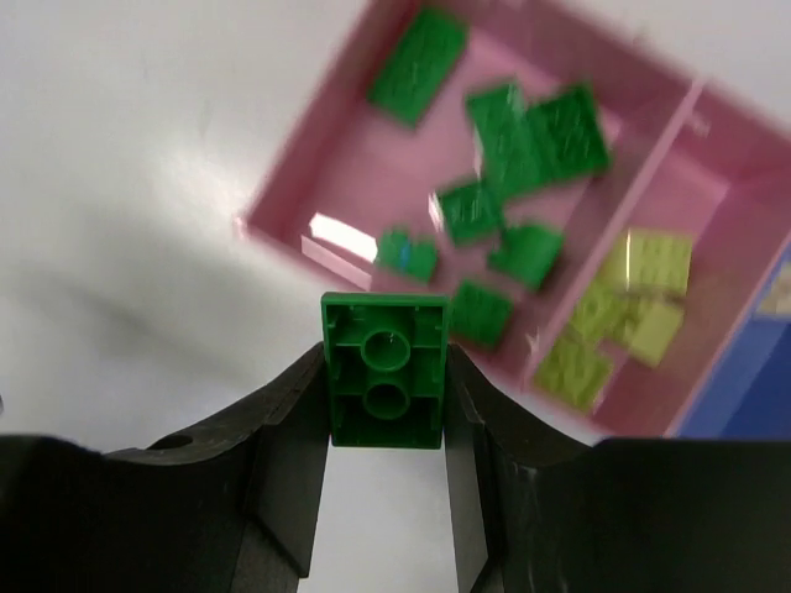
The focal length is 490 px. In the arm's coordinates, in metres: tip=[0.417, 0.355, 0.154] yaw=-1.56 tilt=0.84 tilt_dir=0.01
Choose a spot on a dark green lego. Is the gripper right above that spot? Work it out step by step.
Dark green lego: at (384, 368)
Where the gripper would land: (387, 355)
Offset right in the picture ≈ 0.000 m
Offset up in the picture ≈ 0.000 m
Picture right, in the arm's axes = (cos(yaw), sin(yaw)) = (cos(-1.56), sin(-1.56)) = (0.011, -1.000)
Picture up, in the arm's axes = (-sin(yaw), cos(yaw)) = (1.000, 0.011)
Move = offset right × picture right + offset up × picture up = 0.000 × (0.011, -1.000) + 0.000 × (1.000, 0.011) = (0.000, 0.000) m
Goal = tip + move = (0.417, 0.355) + (0.000, 0.000) = (0.417, 0.355) m
Length of the move = √(0.000² + 0.000²) = 0.000 m
Lined up (within 0.02 m)? 0.000 < 0.02, so yes
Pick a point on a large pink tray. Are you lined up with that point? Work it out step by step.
Large pink tray: at (325, 184)
Where the gripper would land: (387, 355)
Offset right in the picture ≈ -0.043 m
Offset up in the picture ≈ 0.078 m
Picture right, in the arm's axes = (cos(yaw), sin(yaw)) = (cos(-1.56), sin(-1.56)) = (0.011, -1.000)
Picture up, in the arm's axes = (-sin(yaw), cos(yaw)) = (1.000, 0.011)
Move = offset right × picture right + offset up × picture up = -0.043 × (0.011, -1.000) + 0.078 × (1.000, 0.011) = (0.078, 0.044) m
Goal = tip + move = (0.417, 0.355) + (0.078, 0.044) = (0.495, 0.399) m
Length of the move = √(0.078² + 0.044²) = 0.090 m
Lined up (within 0.02 m)? 0.090 ≥ 0.02, so no
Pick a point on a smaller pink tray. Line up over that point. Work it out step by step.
Smaller pink tray: at (729, 185)
Where the gripper would land: (387, 355)
Offset right in the picture ≈ 0.195 m
Offset up in the picture ≈ 0.080 m
Picture right, in the arm's axes = (cos(yaw), sin(yaw)) = (cos(-1.56), sin(-1.56)) = (0.011, -1.000)
Picture up, in the arm's axes = (-sin(yaw), cos(yaw)) = (1.000, 0.011)
Move = offset right × picture right + offset up × picture up = 0.195 × (0.011, -1.000) + 0.080 × (1.000, 0.011) = (0.082, -0.194) m
Goal = tip + move = (0.417, 0.355) + (0.082, -0.194) = (0.499, 0.161) m
Length of the move = √(0.082² + (-0.194)²) = 0.211 m
Lined up to begin with (within 0.02 m)? 0.211 ≥ 0.02, so no
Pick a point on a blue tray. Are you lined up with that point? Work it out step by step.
Blue tray: at (753, 371)
Where the gripper would land: (387, 355)
Offset right in the picture ≈ 0.210 m
Offset up in the picture ≈ -0.029 m
Picture right, in the arm's axes = (cos(yaw), sin(yaw)) = (cos(-1.56), sin(-1.56)) = (0.011, -1.000)
Picture up, in the arm's axes = (-sin(yaw), cos(yaw)) = (1.000, 0.011)
Move = offset right × picture right + offset up × picture up = 0.210 × (0.011, -1.000) + (-0.029) × (1.000, 0.011) = (-0.027, -0.210) m
Goal = tip + move = (0.417, 0.355) + (-0.027, -0.210) = (0.390, 0.145) m
Length of the move = √((-0.027)² + (-0.210)²) = 0.212 m
Lined up (within 0.02 m)? 0.212 ≥ 0.02, so no
